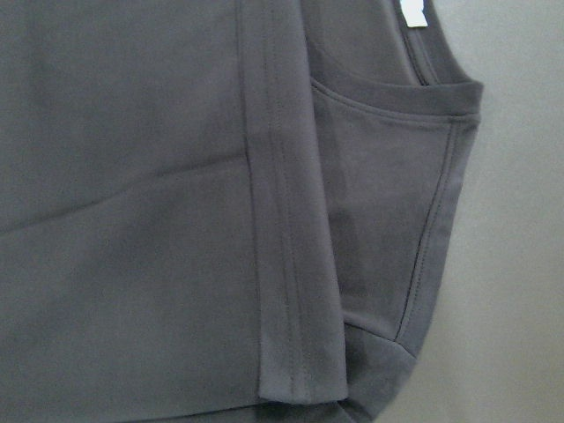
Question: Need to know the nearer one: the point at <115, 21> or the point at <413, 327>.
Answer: The point at <413, 327>

